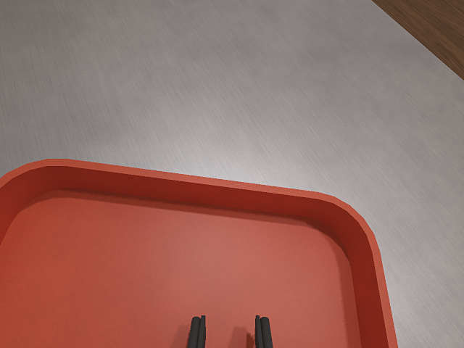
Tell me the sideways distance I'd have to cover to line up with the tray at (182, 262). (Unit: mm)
Left: 20 mm.
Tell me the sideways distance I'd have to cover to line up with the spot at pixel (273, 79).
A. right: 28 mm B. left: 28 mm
A.
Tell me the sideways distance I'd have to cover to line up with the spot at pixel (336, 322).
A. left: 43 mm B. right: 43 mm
B.
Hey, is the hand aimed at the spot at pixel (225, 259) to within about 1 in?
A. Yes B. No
A.
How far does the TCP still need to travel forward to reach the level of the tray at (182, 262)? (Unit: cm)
2.3 cm.
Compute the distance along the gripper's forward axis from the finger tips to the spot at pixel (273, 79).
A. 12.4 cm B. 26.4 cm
A.
